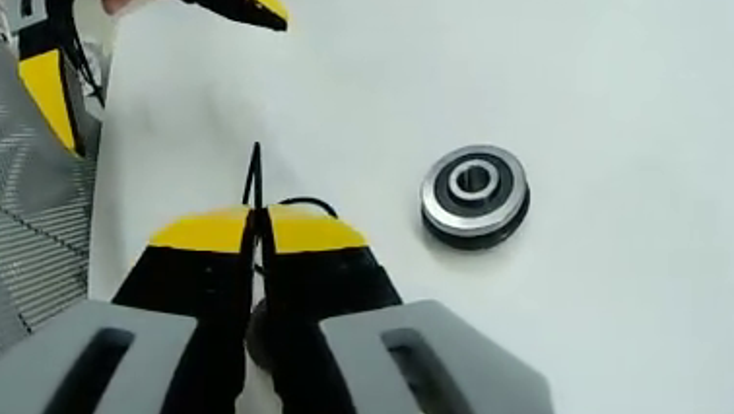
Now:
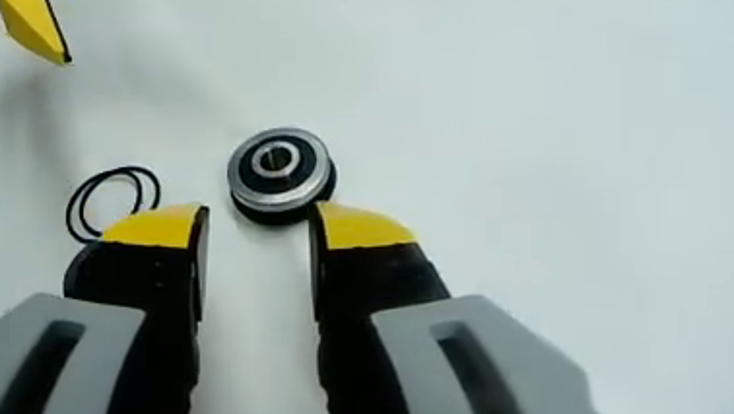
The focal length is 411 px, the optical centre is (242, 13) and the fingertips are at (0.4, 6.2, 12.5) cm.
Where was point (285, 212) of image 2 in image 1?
[485, 236]
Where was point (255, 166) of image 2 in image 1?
[452, 186]
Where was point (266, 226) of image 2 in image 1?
[461, 249]
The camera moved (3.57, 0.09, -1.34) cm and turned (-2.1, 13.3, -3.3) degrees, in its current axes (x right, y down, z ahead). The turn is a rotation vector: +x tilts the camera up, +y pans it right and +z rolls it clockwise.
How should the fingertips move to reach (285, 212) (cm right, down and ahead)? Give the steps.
Same point in image 1: (485, 236)
Lens distortion: too large to triangulate
Depth by eye ≈ 14.1 cm
Right of the camera ≈ 1.6 cm
Down from the camera ≈ 7.5 cm
From the fingertips = (right, down, depth) - fingertips = (1.6, 7.5, 14.1) - (0.4, 6.2, 12.5) = (1.2, 1.3, 1.6) cm
Would the fingertips close on that exact spot? no
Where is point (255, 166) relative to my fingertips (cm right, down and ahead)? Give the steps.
Same point in image 1: (452, 186)
Lens distortion: too large to triangulate
Depth by eye ≈ 15.5 cm
Right of the camera ≈ 0.5 cm
Down from the camera ≈ 6.0 cm
From the fingertips = (right, down, depth) - fingertips = (0.5, 6.0, 15.5) - (0.4, 6.2, 12.5) = (0.1, -0.2, 3.0) cm
Would the fingertips close on that exact spot? no
